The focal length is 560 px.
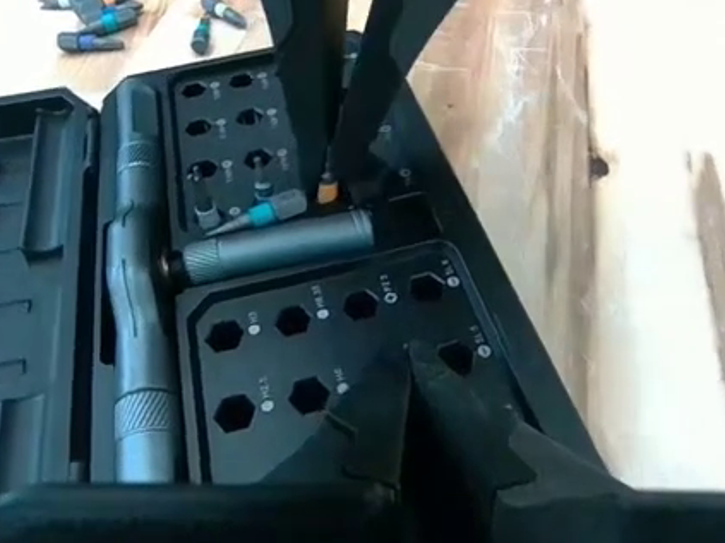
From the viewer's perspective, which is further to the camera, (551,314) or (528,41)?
(528,41)

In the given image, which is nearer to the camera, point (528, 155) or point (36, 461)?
point (36, 461)

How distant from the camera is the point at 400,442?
0.068 metres

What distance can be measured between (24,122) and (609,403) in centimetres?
18.7

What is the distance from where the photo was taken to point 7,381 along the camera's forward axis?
0.122 m

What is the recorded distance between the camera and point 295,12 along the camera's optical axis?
119mm

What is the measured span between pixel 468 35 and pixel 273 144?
118 mm

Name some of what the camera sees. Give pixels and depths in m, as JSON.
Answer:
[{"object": "long ratchet handle", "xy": [134, 278], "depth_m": 0.122}]

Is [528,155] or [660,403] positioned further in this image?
[528,155]

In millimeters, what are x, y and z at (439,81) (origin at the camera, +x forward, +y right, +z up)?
(211, 29, 72)

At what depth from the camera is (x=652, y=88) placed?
20.6 cm

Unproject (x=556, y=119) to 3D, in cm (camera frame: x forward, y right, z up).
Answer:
(19.8, 6.8, 5.3)

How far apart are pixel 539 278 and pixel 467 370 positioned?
2.09 inches

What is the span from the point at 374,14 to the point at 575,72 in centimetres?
12.2

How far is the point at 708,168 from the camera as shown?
0.183 meters

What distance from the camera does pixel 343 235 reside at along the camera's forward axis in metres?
0.132

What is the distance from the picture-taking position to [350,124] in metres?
0.134

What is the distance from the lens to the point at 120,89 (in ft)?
0.535
